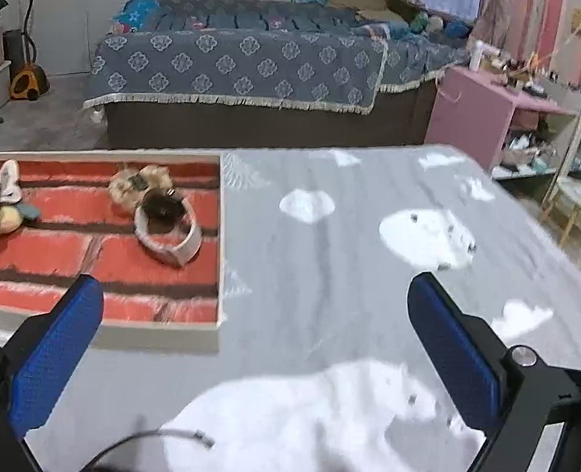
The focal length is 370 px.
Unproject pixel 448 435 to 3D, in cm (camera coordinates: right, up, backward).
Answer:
(11.1, -14.1, -21.3)

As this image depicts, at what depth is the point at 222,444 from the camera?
0.672 feet

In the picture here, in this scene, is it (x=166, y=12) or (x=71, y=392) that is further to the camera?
(x=166, y=12)

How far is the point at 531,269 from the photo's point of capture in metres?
0.342

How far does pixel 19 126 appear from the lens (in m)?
1.984

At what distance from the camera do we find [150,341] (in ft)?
0.780

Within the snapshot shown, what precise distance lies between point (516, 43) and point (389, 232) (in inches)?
93.30

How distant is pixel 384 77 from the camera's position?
1622mm

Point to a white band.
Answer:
(171, 239)

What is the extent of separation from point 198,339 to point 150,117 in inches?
55.78

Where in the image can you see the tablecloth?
[373,273]

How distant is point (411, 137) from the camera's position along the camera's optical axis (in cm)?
192.2

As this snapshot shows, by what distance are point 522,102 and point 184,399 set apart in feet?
5.777

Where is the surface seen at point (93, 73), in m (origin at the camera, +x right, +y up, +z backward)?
(-0.773, 0.619, -1.210)

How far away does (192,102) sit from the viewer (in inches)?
56.71

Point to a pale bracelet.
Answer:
(138,182)

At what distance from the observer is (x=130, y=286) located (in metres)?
0.290

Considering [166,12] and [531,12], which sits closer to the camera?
[531,12]

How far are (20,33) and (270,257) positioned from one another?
322.8cm

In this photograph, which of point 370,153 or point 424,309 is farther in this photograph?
point 370,153
